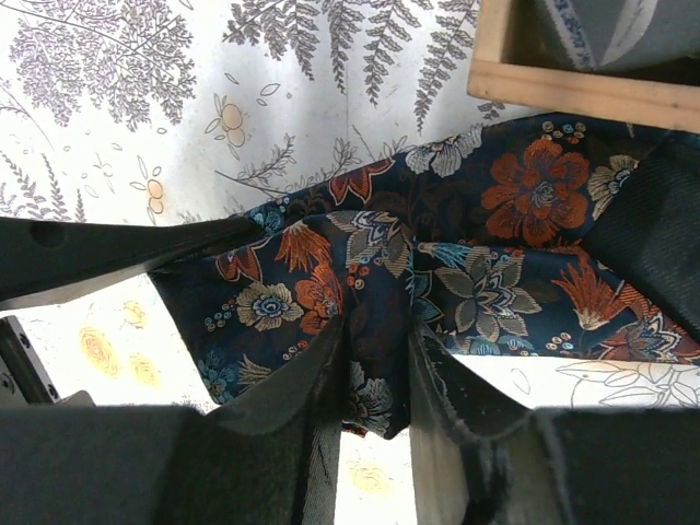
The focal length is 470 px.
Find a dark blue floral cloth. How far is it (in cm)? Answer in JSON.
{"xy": [432, 237], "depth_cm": 15.1}
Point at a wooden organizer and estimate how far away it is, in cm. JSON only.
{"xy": [677, 95], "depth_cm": 7.9}
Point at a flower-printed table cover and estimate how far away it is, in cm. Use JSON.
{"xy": [114, 112], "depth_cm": 21.1}
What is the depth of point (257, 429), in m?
0.06
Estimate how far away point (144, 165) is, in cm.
21.4
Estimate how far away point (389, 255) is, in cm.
12.7
